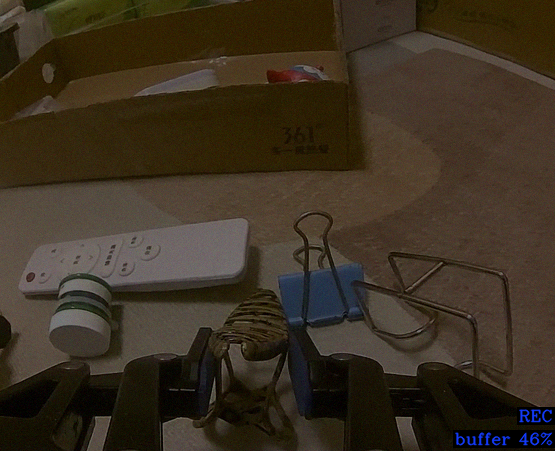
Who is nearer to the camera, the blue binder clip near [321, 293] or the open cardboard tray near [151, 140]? The blue binder clip.
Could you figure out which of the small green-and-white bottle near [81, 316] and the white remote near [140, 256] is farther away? The white remote.
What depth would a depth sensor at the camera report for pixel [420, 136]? 11.9 in.
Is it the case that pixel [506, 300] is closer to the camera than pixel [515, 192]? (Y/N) Y.
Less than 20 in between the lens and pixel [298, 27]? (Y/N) Y.
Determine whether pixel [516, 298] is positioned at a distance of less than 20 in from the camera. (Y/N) Y.
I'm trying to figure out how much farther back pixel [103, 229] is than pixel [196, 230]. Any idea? 1.6 in.
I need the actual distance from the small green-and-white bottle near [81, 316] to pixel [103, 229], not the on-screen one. 3.8 in.
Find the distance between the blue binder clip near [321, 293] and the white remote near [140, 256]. 3.8 in.
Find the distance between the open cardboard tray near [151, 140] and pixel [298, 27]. 9.0 in.
